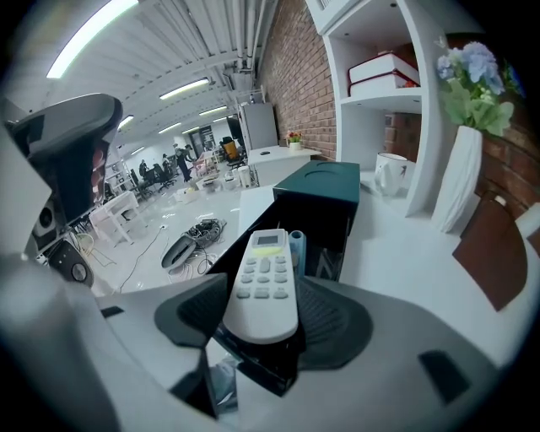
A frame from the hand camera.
For the surface at column 313, row 149 and the surface at column 352, row 271, which is farther from the camera? Tell me briefly. -> Looks like the surface at column 313, row 149.
Depth estimate for the surface at column 368, row 280, please. Measure in centimetres. Answer in a sentence. -> The camera is 12.5 centimeters from the surface at column 368, row 280.
Distance of the surface at column 305, row 166 relative to the surface at column 164, row 116 (centimetres)? Tell me briefly. -> Roughly 505.9 centimeters in a straight line.
What's the z-distance of the surface at column 164, row 116 from the camera (centimetres)? Tell me briefly. -> Maybe 281.2 centimeters.
The surface at column 185, row 248 and the surface at column 313, row 149: distance (centimetres)? Tell me briefly. -> Around 168.7 centimeters.
